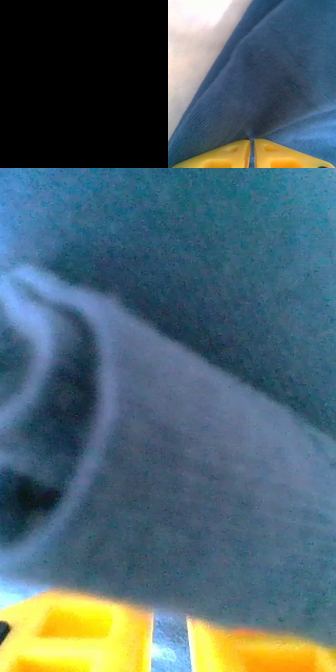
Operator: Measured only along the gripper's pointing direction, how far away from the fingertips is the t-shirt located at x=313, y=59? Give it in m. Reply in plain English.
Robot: Roughly 0.012 m ahead of the tips.
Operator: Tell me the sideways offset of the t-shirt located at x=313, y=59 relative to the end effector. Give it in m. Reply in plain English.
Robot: Should be 0.029 m right.
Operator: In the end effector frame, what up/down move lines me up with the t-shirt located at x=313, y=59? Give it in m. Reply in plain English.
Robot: Looks like 0.043 m up.
